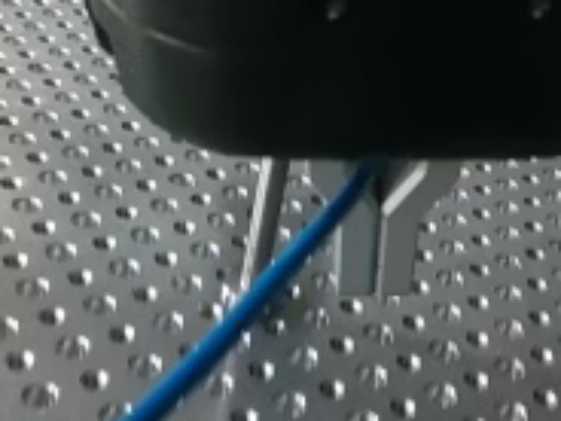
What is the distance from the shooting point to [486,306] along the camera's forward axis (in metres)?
0.298

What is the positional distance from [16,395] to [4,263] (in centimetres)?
5.9

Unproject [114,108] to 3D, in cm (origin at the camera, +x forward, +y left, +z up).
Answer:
(37.4, 6.6, 4.1)

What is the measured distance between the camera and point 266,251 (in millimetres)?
266

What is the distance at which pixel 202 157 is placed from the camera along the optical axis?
352 mm

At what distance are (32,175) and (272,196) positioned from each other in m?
0.104

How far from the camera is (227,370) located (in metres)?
0.250

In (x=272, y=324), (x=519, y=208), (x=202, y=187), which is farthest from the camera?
(x=519, y=208)

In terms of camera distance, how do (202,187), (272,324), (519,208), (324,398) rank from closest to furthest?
(324,398), (272,324), (202,187), (519,208)

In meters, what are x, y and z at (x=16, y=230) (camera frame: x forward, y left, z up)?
(0.289, 0.082, -0.006)

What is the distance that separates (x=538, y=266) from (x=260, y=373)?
0.120 meters

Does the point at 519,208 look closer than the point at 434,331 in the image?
No

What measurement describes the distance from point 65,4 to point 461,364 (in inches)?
11.32

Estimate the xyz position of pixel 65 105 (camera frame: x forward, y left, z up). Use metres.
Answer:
(0.368, 0.084, 0.041)

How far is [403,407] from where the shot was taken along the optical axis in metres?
0.251

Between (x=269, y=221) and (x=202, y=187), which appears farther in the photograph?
(x=202, y=187)

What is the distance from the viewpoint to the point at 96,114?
366mm

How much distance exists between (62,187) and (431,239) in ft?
0.422

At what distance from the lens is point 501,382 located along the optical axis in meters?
0.265

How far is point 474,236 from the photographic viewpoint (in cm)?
33.4

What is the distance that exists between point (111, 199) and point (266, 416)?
10.9 cm

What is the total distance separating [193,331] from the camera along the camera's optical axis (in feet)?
0.859
